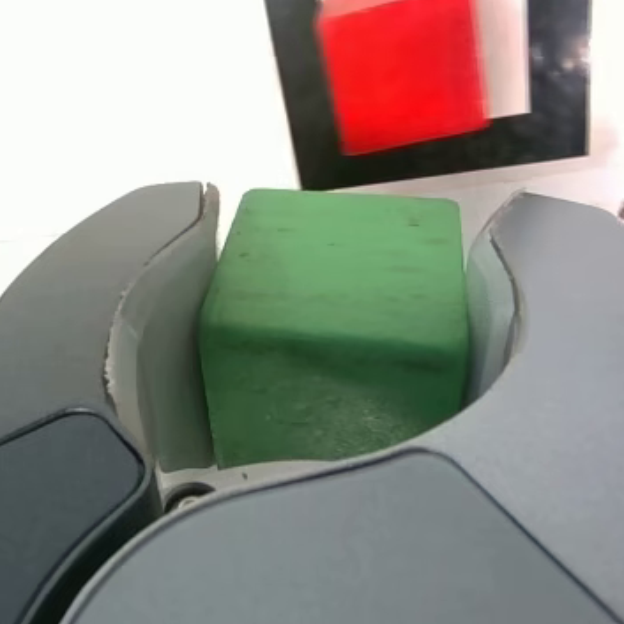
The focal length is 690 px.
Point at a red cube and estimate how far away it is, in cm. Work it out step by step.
Location: (400, 43)
Endpoints: (328, 74), (478, 42)
Size in the image = sqrt((478 - 328)^2 + (74 - 42)^2) = 153 px
Actual size ≈ 4.0 cm
Depth = focal length * actual size / size in the image = 690 * 4.0 / 153 = 18.0 cm
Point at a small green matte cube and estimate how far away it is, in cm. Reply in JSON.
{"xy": [333, 338], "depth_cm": 10.2}
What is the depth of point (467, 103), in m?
0.189
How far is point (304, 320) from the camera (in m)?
0.104
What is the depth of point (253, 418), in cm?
11.4
